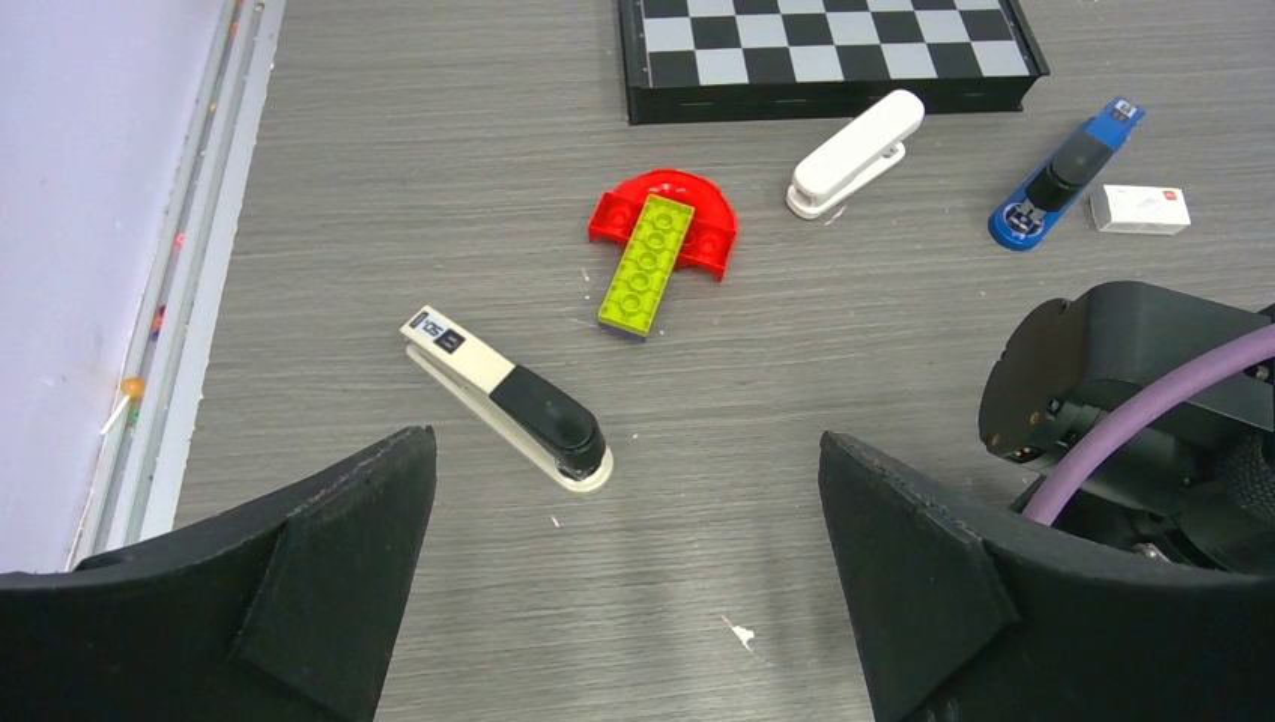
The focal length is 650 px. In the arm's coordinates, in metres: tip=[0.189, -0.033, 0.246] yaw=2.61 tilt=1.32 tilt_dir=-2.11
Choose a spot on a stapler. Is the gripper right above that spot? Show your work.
Stapler: at (523, 406)
Spot straight below the gripper: (620, 580)
Error right in the image ≈ -0.052 m
Error up in the image ≈ 0.080 m
Image right, in the arm's axes = (cos(yaw), sin(yaw)) = (cos(2.61), sin(2.61)) = (-0.862, 0.507)
Image up, in the arm's axes = (-sin(yaw), cos(yaw)) = (-0.507, -0.862)
Move = error right · image right + error up · image up = -0.052 · (-0.862, 0.507) + 0.080 · (-0.507, -0.862) = (0.004, -0.095) m
Target = tip + move = (0.189, -0.033) + (0.004, -0.095) = (0.193, -0.128) m
Length of the move = √(0.004² + (-0.095)²) = 0.095 m
Lined up (within 0.02 m)? 0.095 ≥ 0.02, so no
